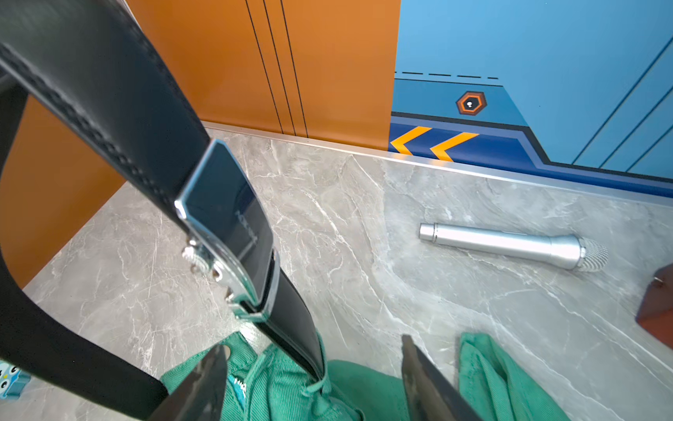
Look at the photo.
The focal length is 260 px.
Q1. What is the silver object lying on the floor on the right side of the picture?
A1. A microphone

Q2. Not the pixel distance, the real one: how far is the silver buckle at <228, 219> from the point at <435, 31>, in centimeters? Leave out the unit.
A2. 45.3

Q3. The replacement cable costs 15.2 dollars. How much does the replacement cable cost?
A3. The replacement cable costs 15.2 dollars.

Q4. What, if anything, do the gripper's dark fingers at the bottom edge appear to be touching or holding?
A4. They appear to be at a piece of green fabric.

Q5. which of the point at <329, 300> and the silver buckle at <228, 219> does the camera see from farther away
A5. point at <329, 300>

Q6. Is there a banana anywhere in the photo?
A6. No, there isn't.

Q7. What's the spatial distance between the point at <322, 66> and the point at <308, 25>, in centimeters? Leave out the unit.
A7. 7.1

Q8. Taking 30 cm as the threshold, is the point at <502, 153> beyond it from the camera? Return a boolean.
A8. True

